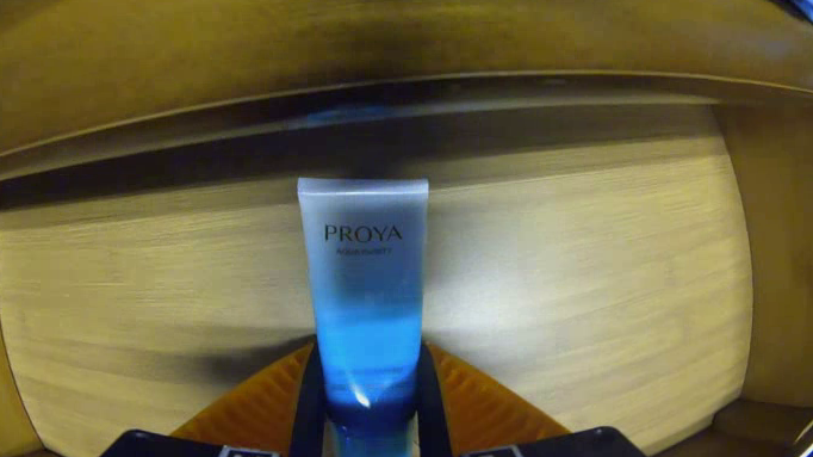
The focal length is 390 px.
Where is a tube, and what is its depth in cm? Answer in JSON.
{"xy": [365, 314], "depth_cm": 10.8}
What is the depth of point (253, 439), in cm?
7.7
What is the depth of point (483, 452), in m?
0.066
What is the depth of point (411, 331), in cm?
11.1
